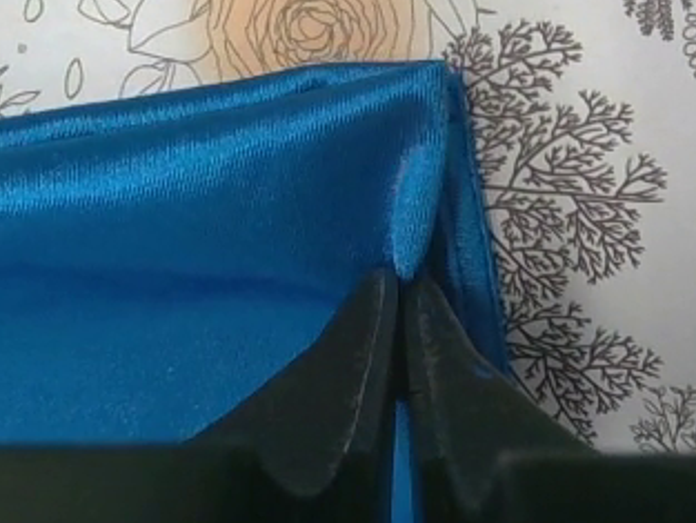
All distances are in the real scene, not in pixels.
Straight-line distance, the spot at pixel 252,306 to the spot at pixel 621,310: six centimetres.
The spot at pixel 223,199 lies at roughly fifteen centimetres from the camera.
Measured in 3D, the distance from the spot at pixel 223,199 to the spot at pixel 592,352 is seven centimetres.
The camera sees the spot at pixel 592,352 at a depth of fifteen centimetres.
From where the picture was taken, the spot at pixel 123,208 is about fifteen centimetres away.
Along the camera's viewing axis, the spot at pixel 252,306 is sixteen centimetres out.
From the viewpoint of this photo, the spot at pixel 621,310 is fifteen centimetres away.
